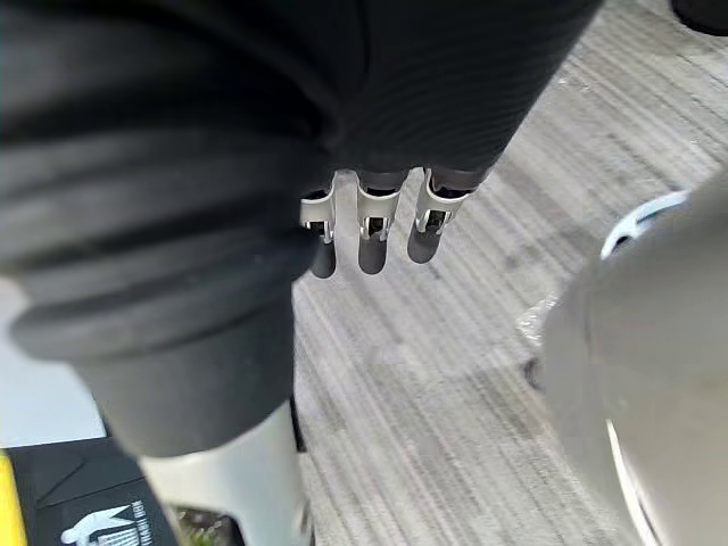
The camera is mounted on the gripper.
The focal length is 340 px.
What distance separates point <295, 246> from the camera?
1: 113 mm 2: 58 mm
Answer: 2: 58 mm
Let me know the depth of point <449, 266>.
1: 342 mm 2: 203 mm 3: 120 mm 4: 576 mm
Answer: 4: 576 mm
Pick the nearer of point <696, 49> and point <386, 65>.
1: point <386, 65> 2: point <696, 49>
Answer: 1: point <386, 65>
